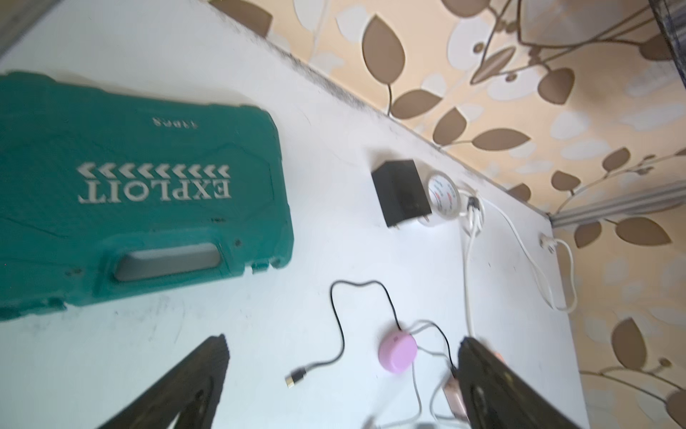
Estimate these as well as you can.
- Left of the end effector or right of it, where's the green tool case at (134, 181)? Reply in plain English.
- Relative to my fingers, the green tool case at (134, 181) is on my left.
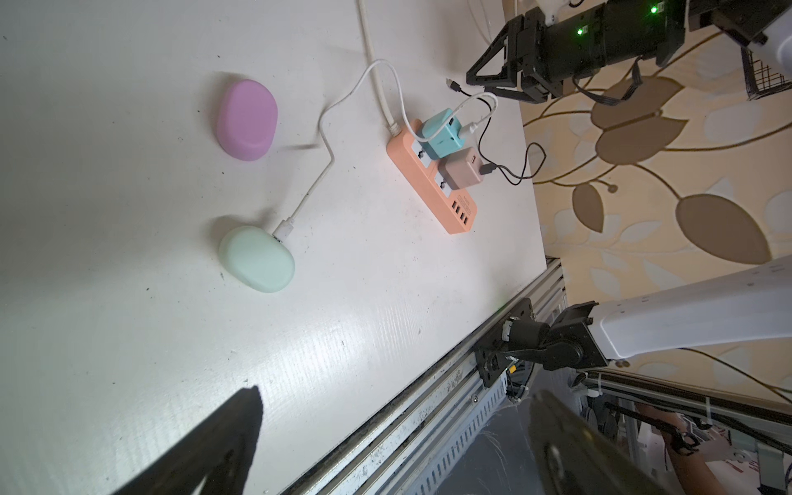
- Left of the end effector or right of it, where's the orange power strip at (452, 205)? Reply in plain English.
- Relative to my fingers, the orange power strip at (452, 205) is on my right.
